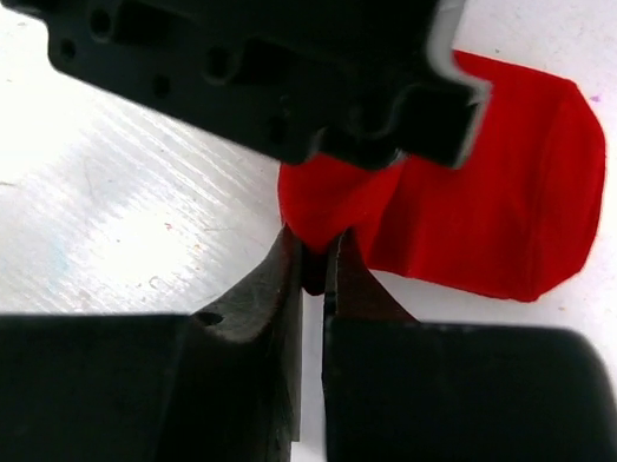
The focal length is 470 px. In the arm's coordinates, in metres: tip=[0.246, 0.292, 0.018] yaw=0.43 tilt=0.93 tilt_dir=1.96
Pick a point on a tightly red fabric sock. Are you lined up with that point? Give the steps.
Tightly red fabric sock: at (500, 226)
Where the gripper would land, going straight down: (319, 232)
Gap right in the image ~ 0.061 m
Gap up in the image ~ 0.002 m
Image right, in the arm's axes = (cos(yaw), sin(yaw)) = (cos(0.43), sin(0.43)) = (0.909, 0.417)
Image up, in the arm's axes = (-sin(yaw), cos(yaw)) = (-0.417, 0.909)
Move = gap right * image right + gap up * image up = 0.061 * (0.909, 0.417) + 0.002 * (-0.417, 0.909) = (0.055, 0.027) m
Goal = tip + move = (0.246, 0.292) + (0.055, 0.027) = (0.301, 0.319) m
Distance to move = sqrt(0.055**2 + 0.027**2) = 0.061 m
Lined up (within 0.02 m)? 0.061 >= 0.02, so no
